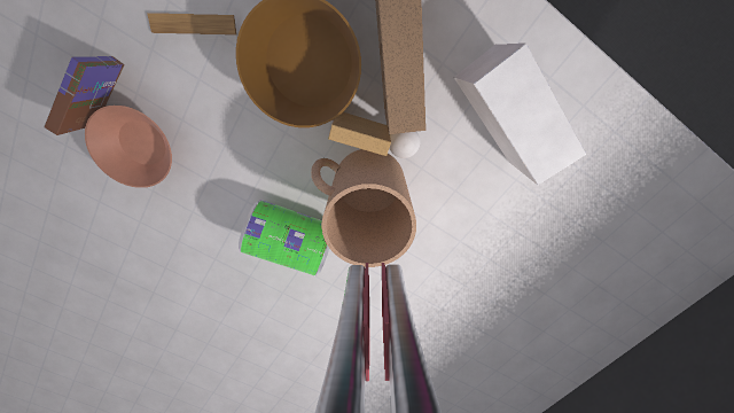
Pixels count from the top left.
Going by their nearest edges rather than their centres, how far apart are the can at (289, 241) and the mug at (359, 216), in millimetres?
22 mm
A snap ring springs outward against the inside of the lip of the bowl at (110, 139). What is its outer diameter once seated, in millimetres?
99 mm
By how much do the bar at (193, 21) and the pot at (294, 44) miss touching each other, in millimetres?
33 mm
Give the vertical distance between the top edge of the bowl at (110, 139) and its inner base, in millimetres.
26 mm
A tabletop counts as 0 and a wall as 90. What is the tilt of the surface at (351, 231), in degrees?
90 degrees
